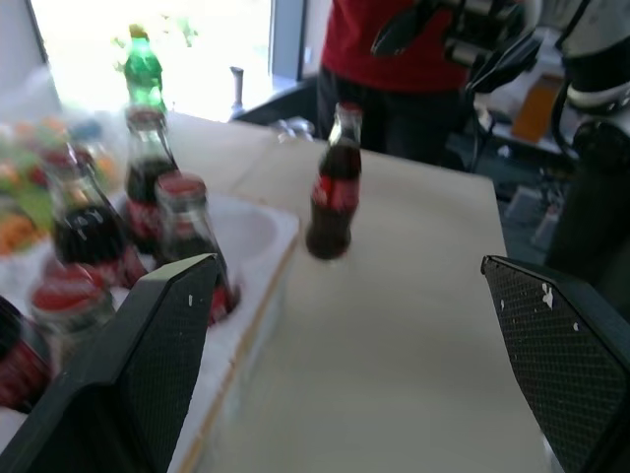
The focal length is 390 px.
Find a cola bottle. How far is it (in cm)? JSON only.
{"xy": [187, 231], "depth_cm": 24.1}
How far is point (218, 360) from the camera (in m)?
0.24
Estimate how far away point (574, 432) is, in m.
0.07
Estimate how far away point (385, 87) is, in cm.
88.5
